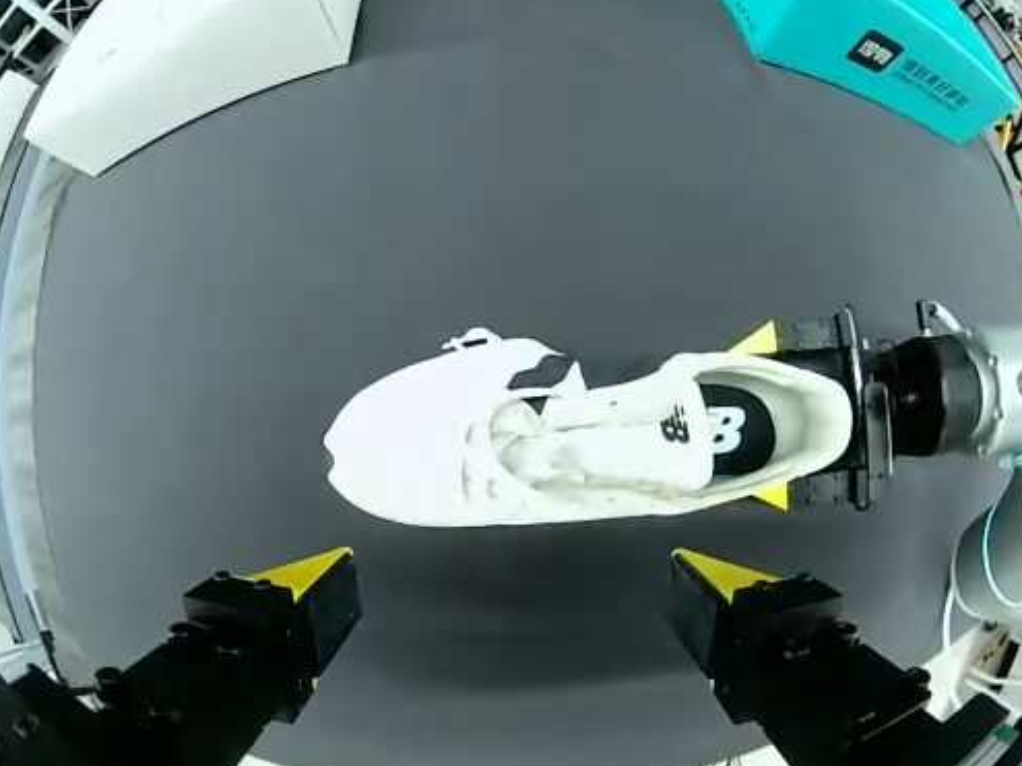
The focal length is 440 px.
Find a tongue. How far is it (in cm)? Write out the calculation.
Pixel: (653, 444)
Endpoints: (550, 482), (709, 431)
Apparent span = √((709 − 550)² + (482 − 431)²) = 167 px
Physical span ≈ 7.5 cm
Distance from the camera = focal length × physical span ÷ apparent span = 440 × 7.5 ÷ 167 = 19.8 cm
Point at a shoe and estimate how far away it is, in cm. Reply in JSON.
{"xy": [484, 434], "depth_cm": 20.1}
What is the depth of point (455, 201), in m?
0.288
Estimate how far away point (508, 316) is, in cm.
28.6
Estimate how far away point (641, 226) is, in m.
0.286
